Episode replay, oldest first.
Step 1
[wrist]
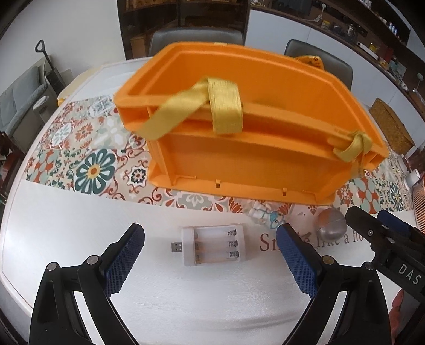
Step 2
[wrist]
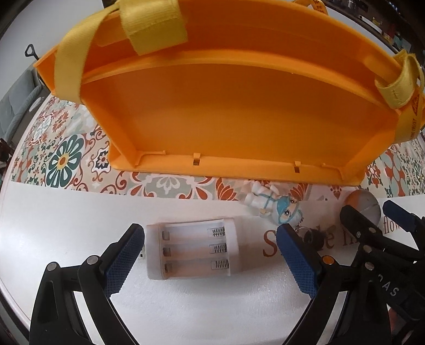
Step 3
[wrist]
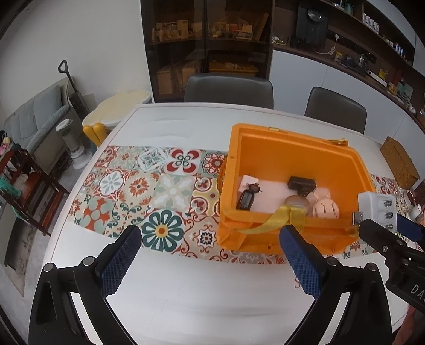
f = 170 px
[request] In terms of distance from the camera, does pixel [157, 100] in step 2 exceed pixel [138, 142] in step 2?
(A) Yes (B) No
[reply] B
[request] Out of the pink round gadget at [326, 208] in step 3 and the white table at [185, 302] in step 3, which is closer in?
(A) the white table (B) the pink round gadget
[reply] A
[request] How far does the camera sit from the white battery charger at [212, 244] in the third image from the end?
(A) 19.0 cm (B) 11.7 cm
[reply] A
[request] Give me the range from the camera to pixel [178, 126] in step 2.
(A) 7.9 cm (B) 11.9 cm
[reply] B
